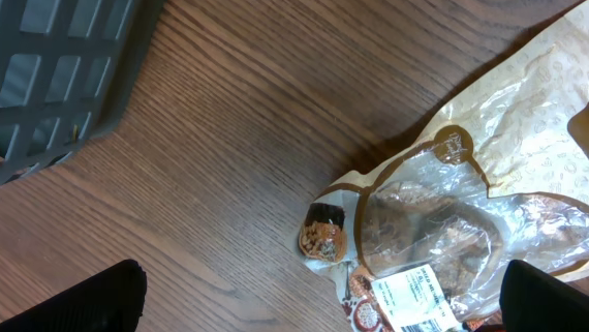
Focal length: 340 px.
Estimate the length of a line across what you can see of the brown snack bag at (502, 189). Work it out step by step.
Physical size ≈ 13.1 cm
Endpoints: (443, 108), (567, 279)
Apparent size = √((567 - 443)² + (279 - 108)²) = 211 px
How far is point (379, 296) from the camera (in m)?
0.216
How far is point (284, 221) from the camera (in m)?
0.244
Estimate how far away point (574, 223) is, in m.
0.179
